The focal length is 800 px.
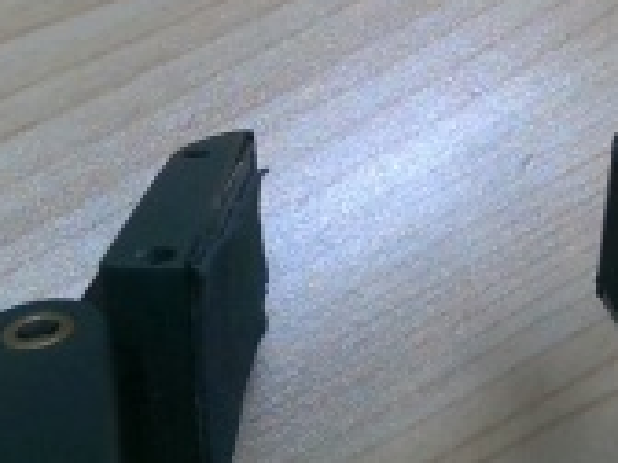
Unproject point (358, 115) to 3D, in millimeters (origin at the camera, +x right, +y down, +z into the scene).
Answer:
(8, -19, 129)

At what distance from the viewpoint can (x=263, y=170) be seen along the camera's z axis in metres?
0.123

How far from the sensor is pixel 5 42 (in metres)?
0.126

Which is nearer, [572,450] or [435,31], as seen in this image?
[572,450]

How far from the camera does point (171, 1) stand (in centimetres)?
13.3

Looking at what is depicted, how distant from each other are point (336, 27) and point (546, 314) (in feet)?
0.194

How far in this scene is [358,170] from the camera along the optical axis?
125 mm

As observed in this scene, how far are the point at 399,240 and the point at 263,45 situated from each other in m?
0.040

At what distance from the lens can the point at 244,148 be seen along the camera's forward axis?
9.8 cm

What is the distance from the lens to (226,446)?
87 millimetres

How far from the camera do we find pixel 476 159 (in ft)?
0.423

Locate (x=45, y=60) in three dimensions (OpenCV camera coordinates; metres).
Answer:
(-0.040, -0.026, 0.126)

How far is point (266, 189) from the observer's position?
122 millimetres

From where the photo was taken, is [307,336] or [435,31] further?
[435,31]

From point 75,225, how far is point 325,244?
0.036 m

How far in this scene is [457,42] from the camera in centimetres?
13.7

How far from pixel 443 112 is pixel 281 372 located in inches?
2.02

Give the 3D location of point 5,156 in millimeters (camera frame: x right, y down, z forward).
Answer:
(-43, -11, 119)

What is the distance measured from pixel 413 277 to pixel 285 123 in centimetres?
3.2

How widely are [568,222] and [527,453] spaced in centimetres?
3.8
